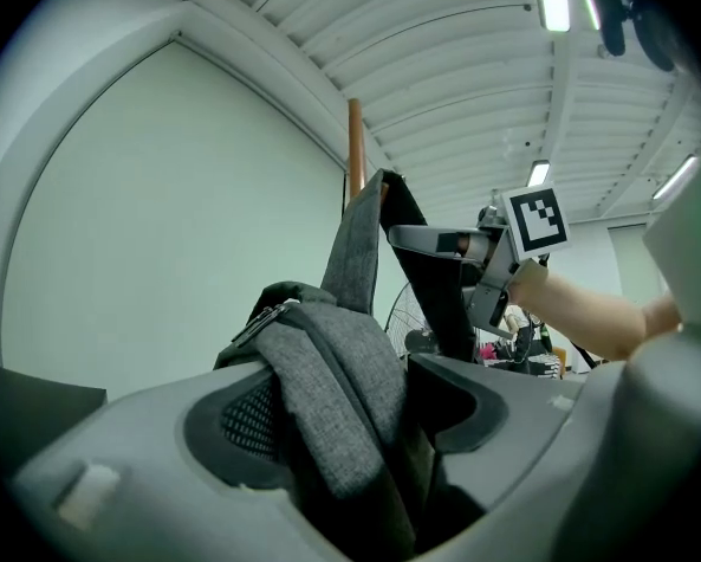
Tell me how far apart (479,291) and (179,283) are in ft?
2.841

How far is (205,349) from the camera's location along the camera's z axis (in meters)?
0.582

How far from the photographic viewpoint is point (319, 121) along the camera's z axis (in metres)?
1.081

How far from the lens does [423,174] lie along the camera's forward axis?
2000 millimetres

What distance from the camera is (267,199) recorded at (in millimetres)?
874

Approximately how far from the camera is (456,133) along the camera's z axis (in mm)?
1331

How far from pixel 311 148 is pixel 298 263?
37.38 inches

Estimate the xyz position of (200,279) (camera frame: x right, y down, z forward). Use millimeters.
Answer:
(-607, 2, 593)

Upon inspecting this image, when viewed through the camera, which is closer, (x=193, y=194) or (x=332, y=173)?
(x=193, y=194)

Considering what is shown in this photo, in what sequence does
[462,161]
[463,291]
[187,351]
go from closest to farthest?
[463,291]
[187,351]
[462,161]

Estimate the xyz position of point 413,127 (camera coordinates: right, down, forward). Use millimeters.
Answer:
(627, -1493, 1353)

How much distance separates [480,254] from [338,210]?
1399 mm

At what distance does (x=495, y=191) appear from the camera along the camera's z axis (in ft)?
6.595

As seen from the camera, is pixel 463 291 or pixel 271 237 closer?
pixel 463 291

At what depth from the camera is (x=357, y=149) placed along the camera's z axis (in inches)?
11.44

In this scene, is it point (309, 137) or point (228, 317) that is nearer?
point (228, 317)

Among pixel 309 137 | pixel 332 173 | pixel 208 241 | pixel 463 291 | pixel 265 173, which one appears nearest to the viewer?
pixel 463 291

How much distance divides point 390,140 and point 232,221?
174.6cm

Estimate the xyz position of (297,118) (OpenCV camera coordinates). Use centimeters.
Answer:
(-39.3, -121.5, 101.3)

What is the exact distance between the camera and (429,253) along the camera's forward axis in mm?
179

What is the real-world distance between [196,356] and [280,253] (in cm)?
64.0

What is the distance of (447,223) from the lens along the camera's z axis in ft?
10.220

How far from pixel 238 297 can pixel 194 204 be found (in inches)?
17.88
